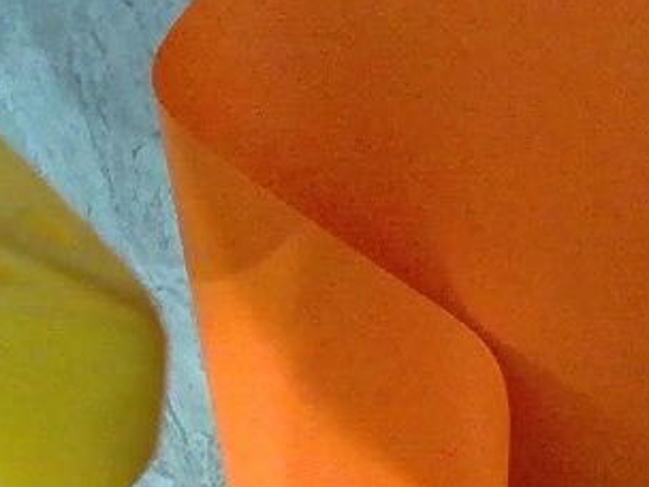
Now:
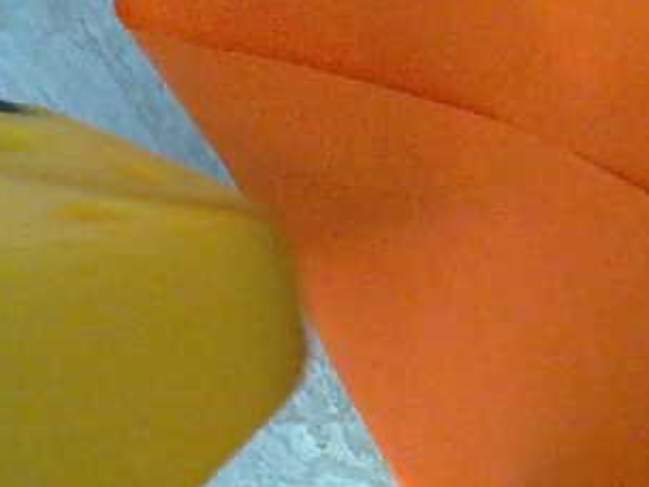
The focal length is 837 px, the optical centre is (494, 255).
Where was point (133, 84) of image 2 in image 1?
[104, 134]
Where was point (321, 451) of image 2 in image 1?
out of view
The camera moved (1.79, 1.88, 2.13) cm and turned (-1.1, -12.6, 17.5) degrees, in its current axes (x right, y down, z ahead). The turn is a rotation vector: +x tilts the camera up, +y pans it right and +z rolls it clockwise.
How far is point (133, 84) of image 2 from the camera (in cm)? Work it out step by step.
Match in image 1: (104, 134)
Lens distortion: small
Without the rotation = (104, 134) rotated by (1.1, 12.6, -17.5) degrees = (289, 215)
Disparity in x = 289 - 133 = 156 px
Pixels from centre = 289 - 494 = -205 px
Depth = (focal length * move right - pixels from centre * move ahead) / disparity = (837 * 1.79 - (-205) * 2.13) / 156 = (1498.23 - (-436.65)) / 156 = 1934.88 / 156 = 12.4 cm
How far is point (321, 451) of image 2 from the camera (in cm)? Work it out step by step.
Match in image 1: out of view, so can't triangulate
Depth ~ 11.8 cm
